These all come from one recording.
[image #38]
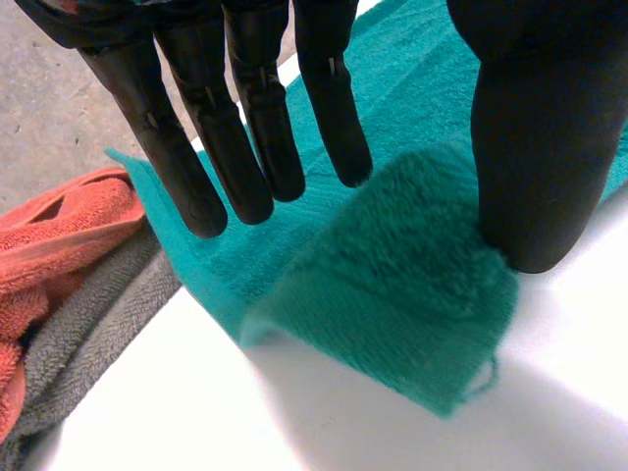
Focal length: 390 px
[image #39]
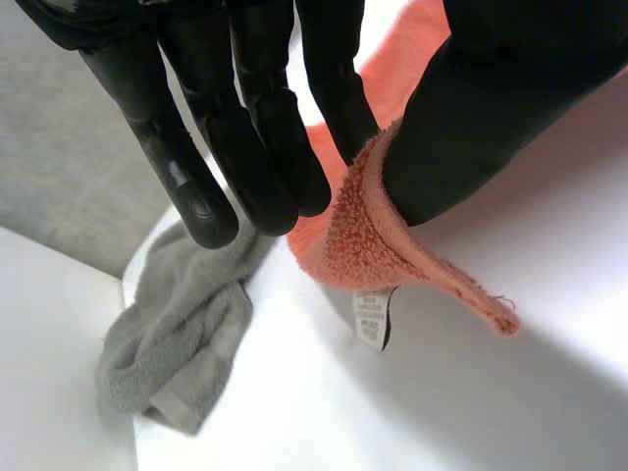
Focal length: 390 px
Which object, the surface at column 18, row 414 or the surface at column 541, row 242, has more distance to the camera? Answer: surface at column 18, row 414
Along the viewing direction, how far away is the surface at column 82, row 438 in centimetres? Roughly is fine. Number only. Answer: 39
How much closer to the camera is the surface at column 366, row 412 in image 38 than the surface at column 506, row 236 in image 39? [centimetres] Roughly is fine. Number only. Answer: 12
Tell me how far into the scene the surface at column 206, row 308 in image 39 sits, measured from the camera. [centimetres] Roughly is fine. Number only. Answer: 38
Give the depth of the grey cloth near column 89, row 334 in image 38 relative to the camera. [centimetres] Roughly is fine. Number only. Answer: 22
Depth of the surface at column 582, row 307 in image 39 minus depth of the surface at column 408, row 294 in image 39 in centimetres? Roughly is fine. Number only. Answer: -7
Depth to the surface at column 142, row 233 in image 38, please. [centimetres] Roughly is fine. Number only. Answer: 28
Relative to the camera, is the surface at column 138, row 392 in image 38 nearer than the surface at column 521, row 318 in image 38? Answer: no
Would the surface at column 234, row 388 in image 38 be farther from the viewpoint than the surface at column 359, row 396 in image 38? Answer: yes
